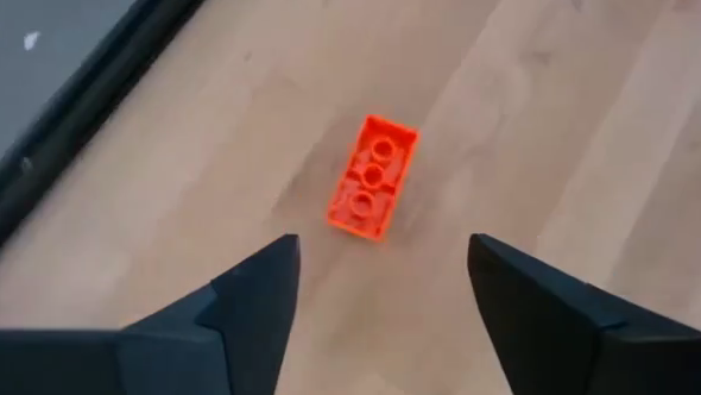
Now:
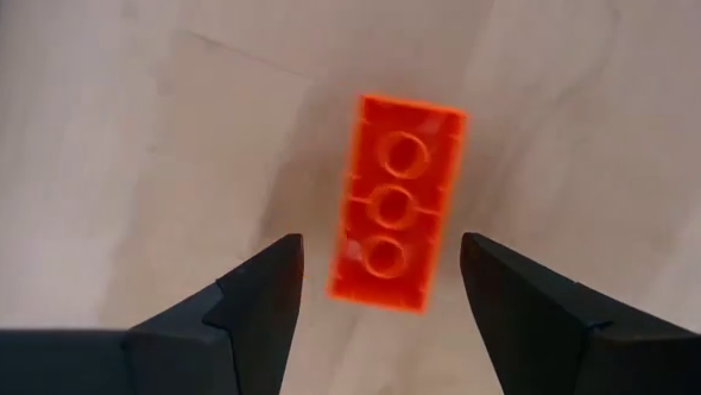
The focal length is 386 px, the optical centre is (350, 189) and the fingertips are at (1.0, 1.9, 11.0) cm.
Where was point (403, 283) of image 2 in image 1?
[368, 221]
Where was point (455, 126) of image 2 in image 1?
[410, 139]
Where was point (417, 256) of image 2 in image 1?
[379, 207]
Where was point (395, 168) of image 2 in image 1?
[377, 155]
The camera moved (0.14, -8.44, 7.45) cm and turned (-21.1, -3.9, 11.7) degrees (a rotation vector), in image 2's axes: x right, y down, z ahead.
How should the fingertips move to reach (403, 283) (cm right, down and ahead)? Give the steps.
Match in image 1: (368, 221)
Lens distortion: small
With the camera's turn undone = (368, 221) rotated by (21.1, 3.9, -11.7) degrees = (387, 69)
Disparity in y = 69 − 283 = -214 px
Pixels from centre = 69 − 189 = -120 px
Depth = (focal length × move down − pixels from centre × move ahead) ÷ disparity = (386 × (-8.44) − (-120) × 7.45) ÷ (-214) = (-3257.84 − (-894)) ÷ (-214) = -2363.84 ÷ (-214) = 11.0 cm
Right of the camera = (x − centre x) × depth ÷ focal length = (403 − 350) × 11.0 ÷ 386 = 1.5 cm
Down from the camera = (y − centre y) × depth ÷ focal length = (283 − 189) × 11.0 ÷ 386 = 2.7 cm
From the fingertips = (right, down, depth) − fingertips = (1.5, 2.7, 11.0) − (1.0, 1.9, 11.0) = (0.5, 0.8, 0.0) cm
Between the fingers? yes
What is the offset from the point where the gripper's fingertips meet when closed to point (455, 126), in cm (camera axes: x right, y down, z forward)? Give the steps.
Match in image 1: (410, 139)
Lens distortion: small
With the camera's turn undone = (410, 139) rotated by (21.1, 3.9, -11.7) degrees = (418, -38)
Disparity in y = -38 − 126 = -164 px
Pixels from centre = -38 − 189 = -227 px
Depth = (focal length × move down − pixels from centre × move ahead) ÷ disparity = (386 × (-8.44) − (-227) × 7.45) ÷ (-164) = (-3257.84 − (-1691.15)) ÷ (-164) = -1566.69 ÷ (-164) = 9.6 cm
Right of the camera = (x − centre x) × depth ÷ focal length = (455 − 350) × 9.6 ÷ 386 = 2.6 cm
Down from the camera = (y − centre y) × depth ÷ focal length = (126 − 189) × 9.6 ÷ 386 = -1.6 cm
From the fingertips = (right, down, depth) − fingertips = (2.6, -1.6, 9.6) − (1.0, 1.9, 11.0) = (1.6, -3.5, -1.4) cm
Between the fingers? no
